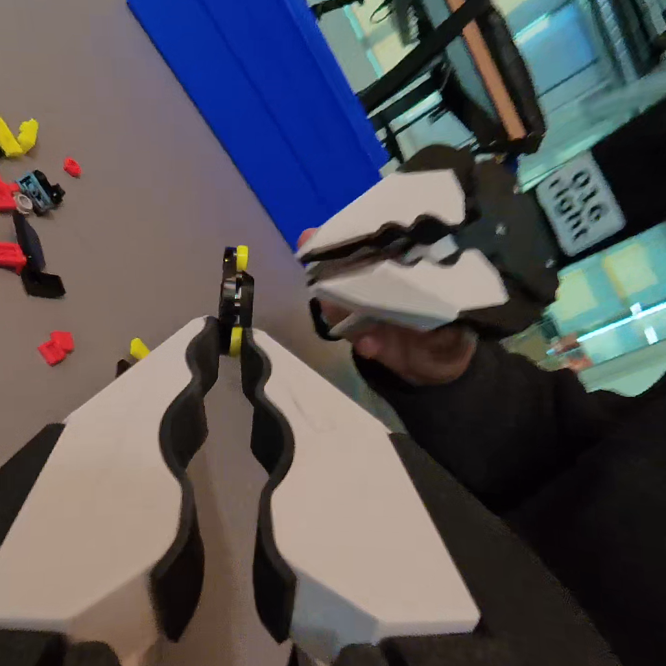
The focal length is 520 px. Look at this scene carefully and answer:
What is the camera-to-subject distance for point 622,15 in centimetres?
573.4

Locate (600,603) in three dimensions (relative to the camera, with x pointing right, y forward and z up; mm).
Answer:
(113, 252, -123)

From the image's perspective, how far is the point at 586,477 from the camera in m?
0.33

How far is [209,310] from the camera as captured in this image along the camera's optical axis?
305mm

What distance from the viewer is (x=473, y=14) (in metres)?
1.57

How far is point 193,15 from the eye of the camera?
16.14 inches

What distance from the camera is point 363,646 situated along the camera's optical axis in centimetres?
5.9

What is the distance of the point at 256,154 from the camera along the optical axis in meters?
0.46

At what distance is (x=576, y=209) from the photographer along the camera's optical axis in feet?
0.92

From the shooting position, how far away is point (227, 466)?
245 millimetres
